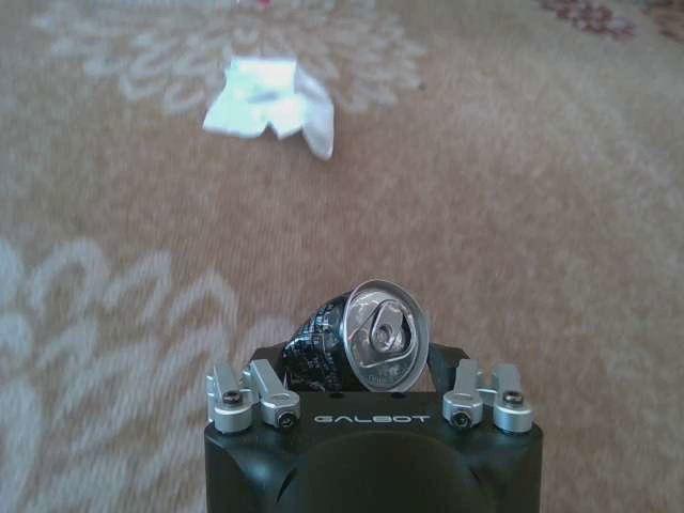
> farther from camera: point x=669, y=421 or point x=125, y=118?
[1] point x=125, y=118
[2] point x=669, y=421
[1]
> Which is closer to where the photo was taken from, point x=591, y=479 or point x=583, y=123?
[1] point x=591, y=479
[2] point x=583, y=123
[1]
> What's the distance between point x=103, y=64 and point x=583, y=123?
[1] 27.6 centimeters
[2] 53.7 centimeters
[2]
> How far does point x=608, y=88 lie from the point of view of this shot?
[1] 39.3 centimeters
[2] 58.9 centimeters
[2]
